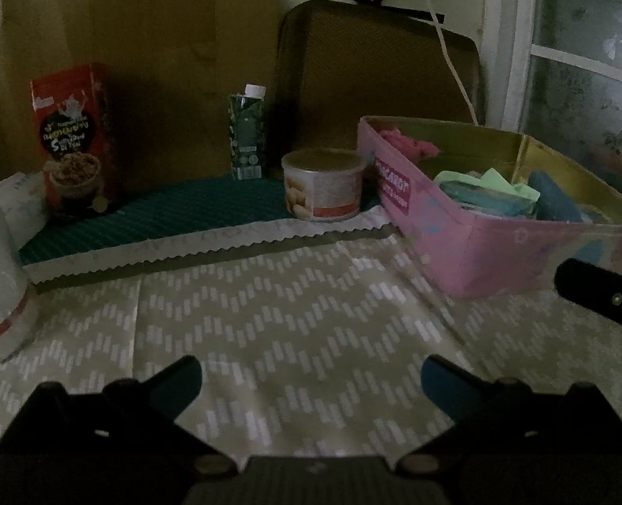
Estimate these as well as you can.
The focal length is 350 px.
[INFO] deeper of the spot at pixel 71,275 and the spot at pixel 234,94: the spot at pixel 234,94
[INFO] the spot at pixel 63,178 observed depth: 33cm
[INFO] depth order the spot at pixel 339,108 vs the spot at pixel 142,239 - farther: the spot at pixel 339,108
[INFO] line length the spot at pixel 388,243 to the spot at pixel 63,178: 37cm
